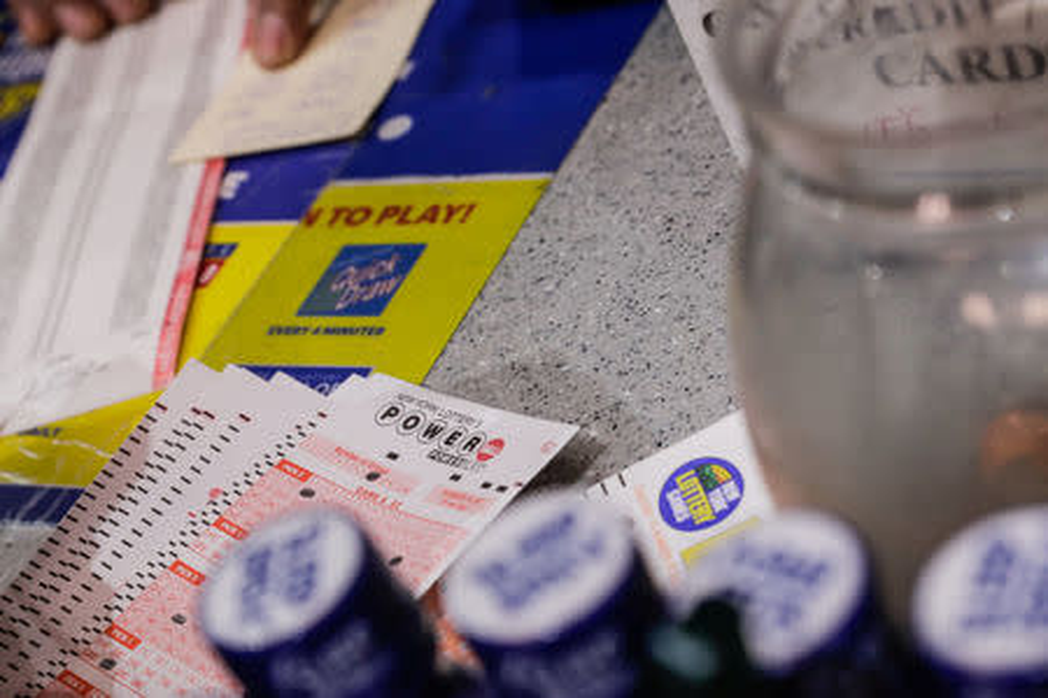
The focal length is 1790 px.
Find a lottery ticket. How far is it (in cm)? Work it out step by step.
Position in the image: (690, 496)
Opposite edges: (636, 536), (753, 452)
Size in the image = sqrt((753 - 636)^2 + (536 - 452)^2) = 144 px
Real size: about 5.5 cm
Depth = focal length * real size / size in the image = 1790 * 5.5 / 144 = 68.4 cm
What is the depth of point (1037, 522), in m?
0.489
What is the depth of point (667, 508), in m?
0.686
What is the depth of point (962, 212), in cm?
50.9
